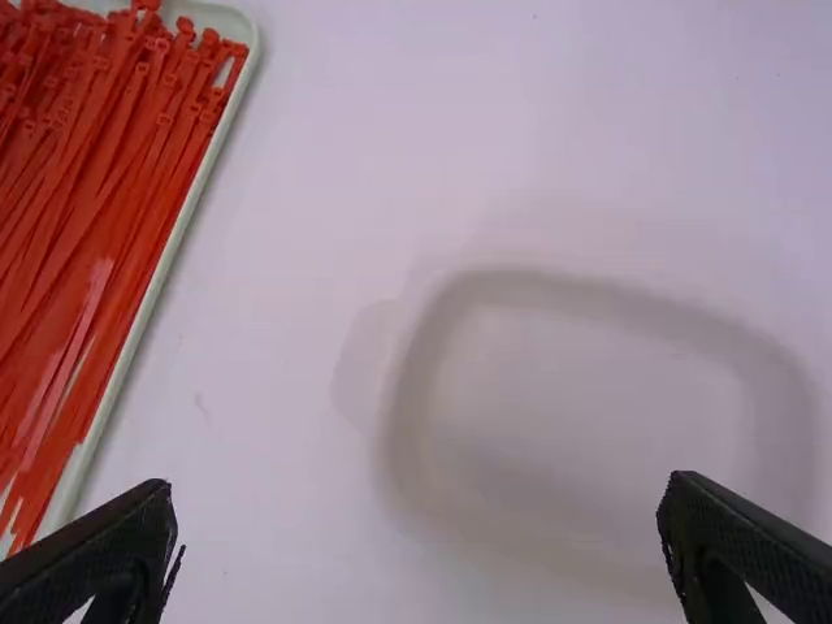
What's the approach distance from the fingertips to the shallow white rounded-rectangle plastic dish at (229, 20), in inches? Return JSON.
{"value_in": 12.8}
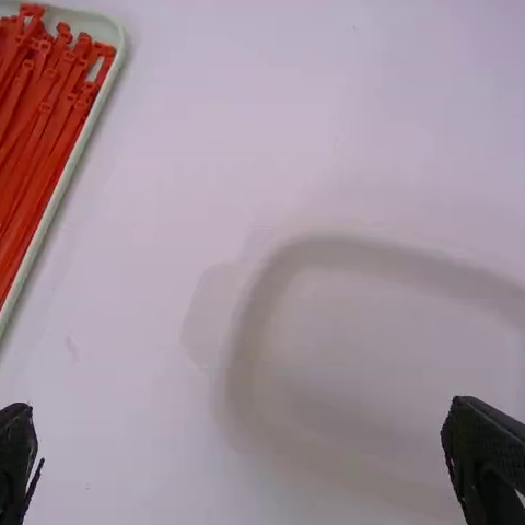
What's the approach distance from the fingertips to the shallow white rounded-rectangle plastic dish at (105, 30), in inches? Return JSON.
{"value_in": 12.8}
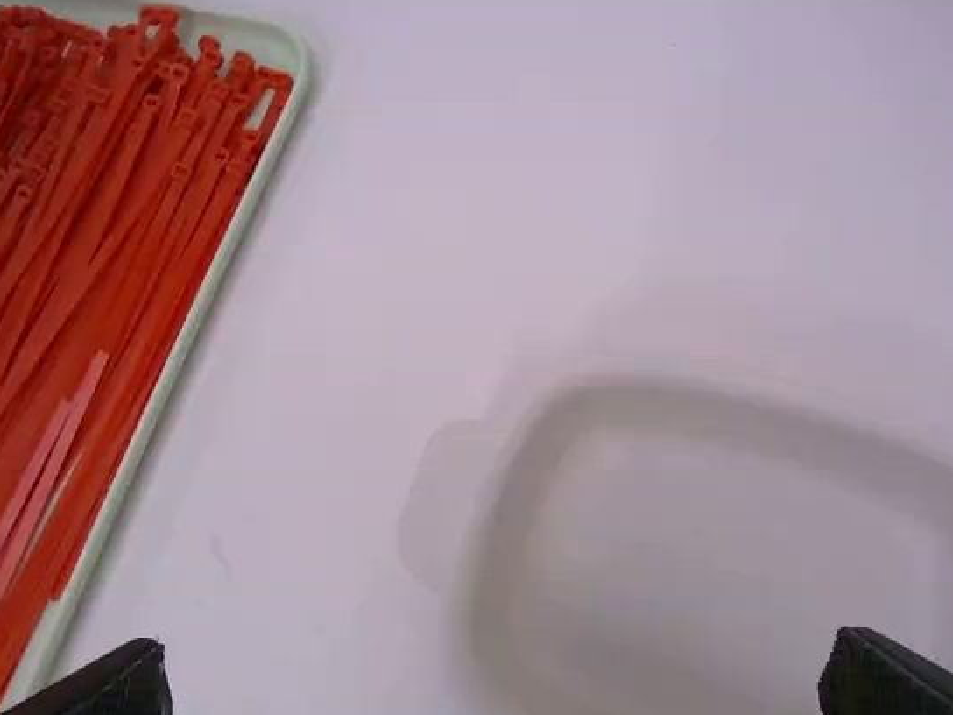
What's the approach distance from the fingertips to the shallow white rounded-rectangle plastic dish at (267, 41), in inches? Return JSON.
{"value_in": 13.0}
